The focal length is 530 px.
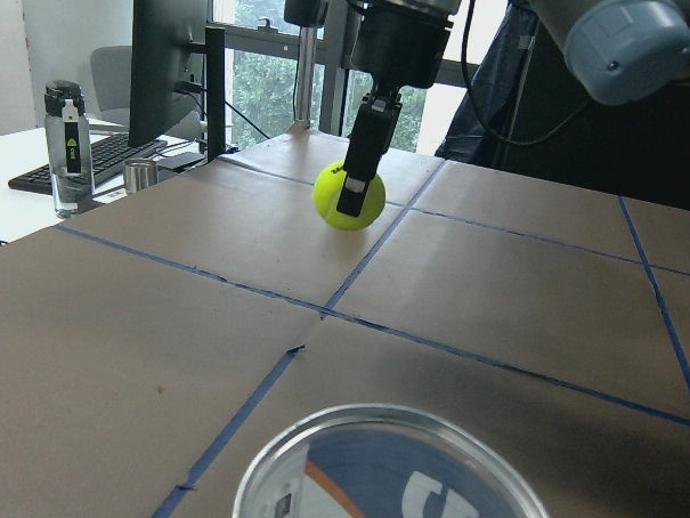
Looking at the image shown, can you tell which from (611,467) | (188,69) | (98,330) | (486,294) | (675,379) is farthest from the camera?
(188,69)

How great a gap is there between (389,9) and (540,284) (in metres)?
0.475

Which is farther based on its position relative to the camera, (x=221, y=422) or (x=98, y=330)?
(x=98, y=330)

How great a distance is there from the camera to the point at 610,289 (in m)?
0.753

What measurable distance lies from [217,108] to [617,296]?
832mm

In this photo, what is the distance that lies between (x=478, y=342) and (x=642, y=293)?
1.074 feet

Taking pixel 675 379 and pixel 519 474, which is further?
pixel 675 379

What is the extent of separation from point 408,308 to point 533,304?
0.173 metres

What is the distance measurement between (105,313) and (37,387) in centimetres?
11.9

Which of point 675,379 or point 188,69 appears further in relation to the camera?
point 188,69

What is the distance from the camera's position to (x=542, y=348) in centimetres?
59.3

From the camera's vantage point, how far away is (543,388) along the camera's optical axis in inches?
20.84

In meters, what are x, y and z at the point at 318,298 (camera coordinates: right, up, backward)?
(-0.031, -0.047, -0.629)

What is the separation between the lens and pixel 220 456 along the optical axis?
403mm

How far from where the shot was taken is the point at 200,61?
115.2cm

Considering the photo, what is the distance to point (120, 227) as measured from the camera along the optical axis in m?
0.733

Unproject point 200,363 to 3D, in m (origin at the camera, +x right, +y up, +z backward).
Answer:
(-0.136, -0.098, -0.498)

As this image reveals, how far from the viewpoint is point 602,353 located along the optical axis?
23.72 inches

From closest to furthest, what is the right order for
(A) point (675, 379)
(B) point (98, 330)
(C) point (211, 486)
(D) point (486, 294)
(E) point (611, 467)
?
(C) point (211, 486) → (E) point (611, 467) → (B) point (98, 330) → (A) point (675, 379) → (D) point (486, 294)

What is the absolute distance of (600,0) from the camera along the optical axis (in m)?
0.316

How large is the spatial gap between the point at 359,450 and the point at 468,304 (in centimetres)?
29.3

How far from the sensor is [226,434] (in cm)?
42.5

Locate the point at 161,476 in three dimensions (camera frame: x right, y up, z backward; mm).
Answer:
(-131, -155, -380)
